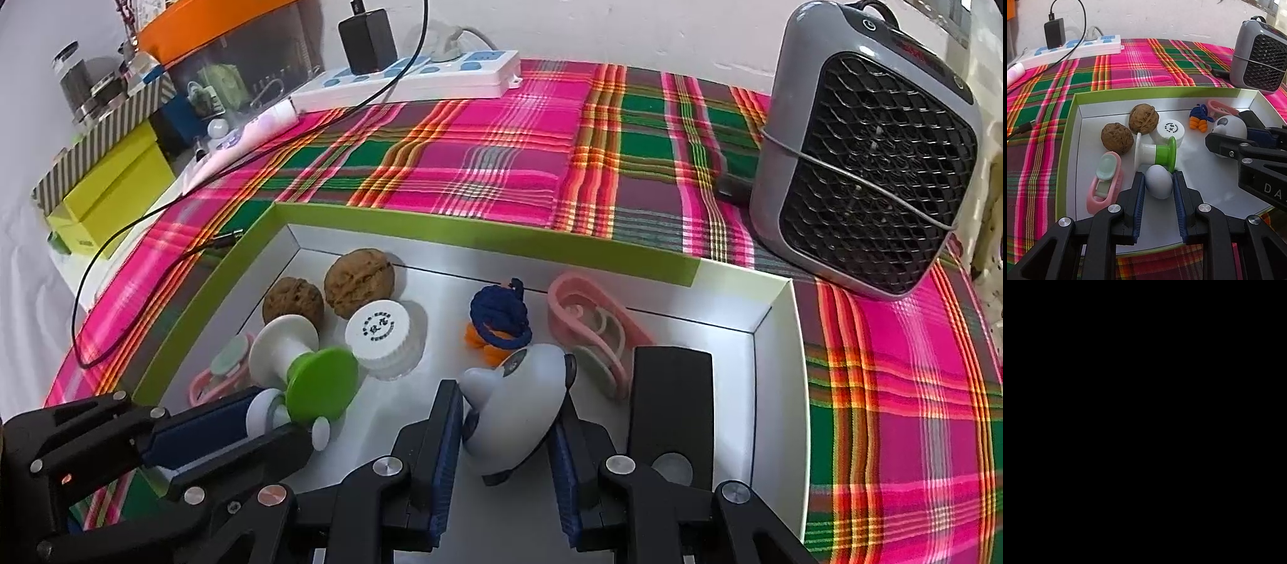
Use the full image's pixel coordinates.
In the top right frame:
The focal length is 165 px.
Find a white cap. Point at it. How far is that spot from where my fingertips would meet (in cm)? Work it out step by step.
Where the fingertips would meet: pixel (1158, 178), depth ≈ 13.1 cm
White cap: pixel (1170, 131), depth ≈ 15.0 cm
Ahead = object depth − fingertip depth = 15.0 − 13.1 = 1.9 cm
Right of the fingertips ≈ 1.1 cm
Down from the fingertips ≈ -3.8 cm
Total distance = √(ahead² + right² + down²) = √(1.9² + 1.1² + (-3.8)²) = 4.4 cm
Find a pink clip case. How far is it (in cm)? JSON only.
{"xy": [1105, 186], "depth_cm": 10.7}
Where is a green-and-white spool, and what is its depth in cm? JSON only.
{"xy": [1155, 155], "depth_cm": 12.5}
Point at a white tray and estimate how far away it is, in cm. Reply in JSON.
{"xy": [1072, 167], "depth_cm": 12.3}
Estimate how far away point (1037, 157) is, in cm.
13.5
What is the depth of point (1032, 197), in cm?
10.8
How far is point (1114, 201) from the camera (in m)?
0.10
